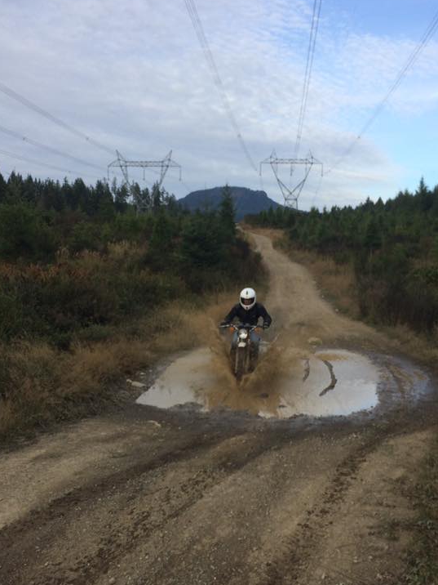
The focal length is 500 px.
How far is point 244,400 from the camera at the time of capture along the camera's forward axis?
8.72 meters

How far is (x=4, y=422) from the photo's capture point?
6916 mm

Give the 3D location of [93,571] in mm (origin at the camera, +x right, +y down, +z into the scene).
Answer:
(-1009, 2238, 3952)

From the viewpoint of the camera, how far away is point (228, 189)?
30.0 m

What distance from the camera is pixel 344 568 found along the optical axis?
13.1ft

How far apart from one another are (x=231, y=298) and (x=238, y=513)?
14.2m

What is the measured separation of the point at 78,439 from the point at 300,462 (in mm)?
3029

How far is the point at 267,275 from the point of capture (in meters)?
27.0

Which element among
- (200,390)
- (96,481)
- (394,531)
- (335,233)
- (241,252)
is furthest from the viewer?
(335,233)

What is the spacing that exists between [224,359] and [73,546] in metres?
6.14

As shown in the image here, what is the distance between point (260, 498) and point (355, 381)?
580cm

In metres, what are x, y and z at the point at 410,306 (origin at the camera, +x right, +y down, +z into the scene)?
(6.24, 0.47, 16.02)

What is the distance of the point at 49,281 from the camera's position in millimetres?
12231

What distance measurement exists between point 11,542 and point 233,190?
28751 millimetres

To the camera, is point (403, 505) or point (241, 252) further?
point (241, 252)

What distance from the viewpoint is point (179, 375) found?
33.9 feet

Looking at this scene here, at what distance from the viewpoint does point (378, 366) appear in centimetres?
1169

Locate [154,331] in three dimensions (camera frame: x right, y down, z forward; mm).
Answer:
(-1707, 1036, 13297)

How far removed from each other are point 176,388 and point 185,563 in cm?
549

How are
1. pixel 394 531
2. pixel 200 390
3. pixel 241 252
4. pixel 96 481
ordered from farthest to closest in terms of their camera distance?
1. pixel 241 252
2. pixel 200 390
3. pixel 96 481
4. pixel 394 531

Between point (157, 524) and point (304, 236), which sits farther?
point (304, 236)

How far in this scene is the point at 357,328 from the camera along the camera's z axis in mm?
16350

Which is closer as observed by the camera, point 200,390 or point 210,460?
point 210,460
